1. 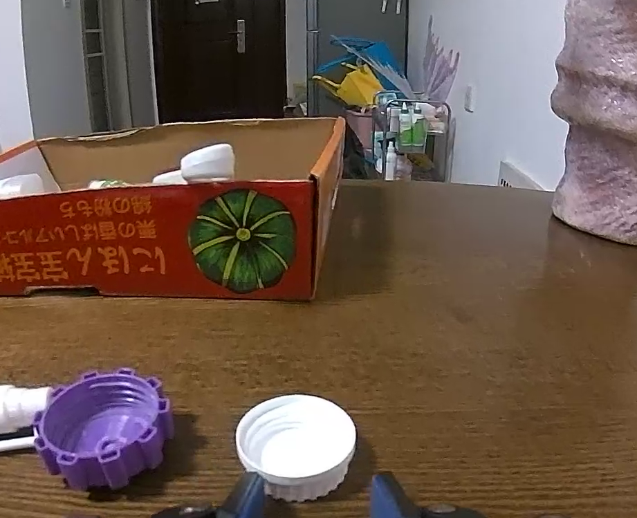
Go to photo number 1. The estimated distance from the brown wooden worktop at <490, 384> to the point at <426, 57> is 2331 mm.
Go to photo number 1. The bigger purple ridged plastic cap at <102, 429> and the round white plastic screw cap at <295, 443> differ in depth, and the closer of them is the round white plastic screw cap.
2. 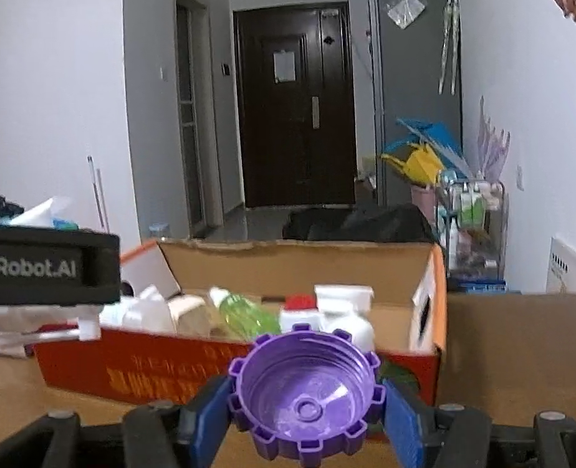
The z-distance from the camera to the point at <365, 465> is 255 mm.
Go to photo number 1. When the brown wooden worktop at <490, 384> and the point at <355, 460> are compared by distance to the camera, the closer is the point at <355, 460>.
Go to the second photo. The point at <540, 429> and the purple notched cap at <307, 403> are 81 mm apart.
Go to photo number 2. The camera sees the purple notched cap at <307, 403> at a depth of 142 mm.
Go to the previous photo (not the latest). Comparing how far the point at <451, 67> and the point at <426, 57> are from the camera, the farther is the point at <426, 57>.
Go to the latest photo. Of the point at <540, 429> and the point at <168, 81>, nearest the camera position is the point at <540, 429>.
